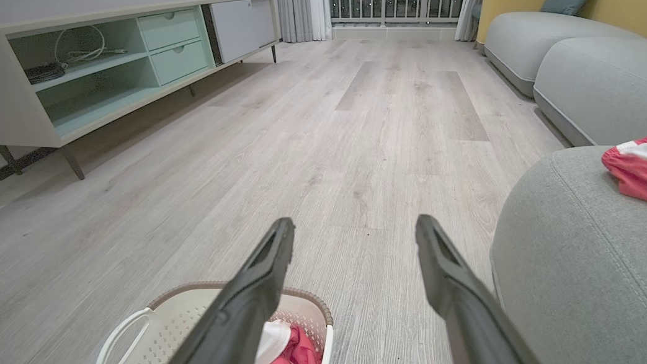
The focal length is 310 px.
> Which object lies further away from the lens, the point at x=610, y=153 or the point at x=252, y=167?
The point at x=252, y=167 is further.
> Guess how far the point at x=513, y=178 is from the lens. A rough figure will do.
Its depth is about 3 ft.
> Estimate the camera's range to the point at x=367, y=39. A rough figure will do.
The point at x=367, y=39 sits about 12 ft away.
> Can you tell if the point at x=438, y=159 is closer to the camera than the point at x=523, y=116?
Yes
> Would you say the point at x=437, y=33 lies more than 20 ft from where the camera is?
No
> For the log: distance between the point at x=437, y=33 and the point at x=438, y=159? A rough figure will do.
Just about 10 ft.
